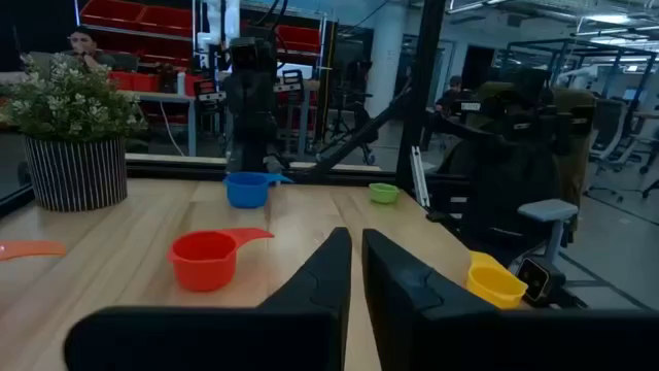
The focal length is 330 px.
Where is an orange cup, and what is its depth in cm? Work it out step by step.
Location: (202, 253)
Edges: (219, 229), (223, 285)
Size in pixels = sqrt((223 - 219)^2 + (285 - 229)^2) = 56 px
Actual size: about 7.2 cm
Depth = focal length * actual size / size in pixels = 330 * 7.2 / 56 = 42.4 cm
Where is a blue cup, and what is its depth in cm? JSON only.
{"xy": [248, 184], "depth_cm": 64.8}
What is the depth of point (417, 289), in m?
0.07
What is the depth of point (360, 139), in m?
0.78
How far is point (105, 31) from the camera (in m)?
3.54
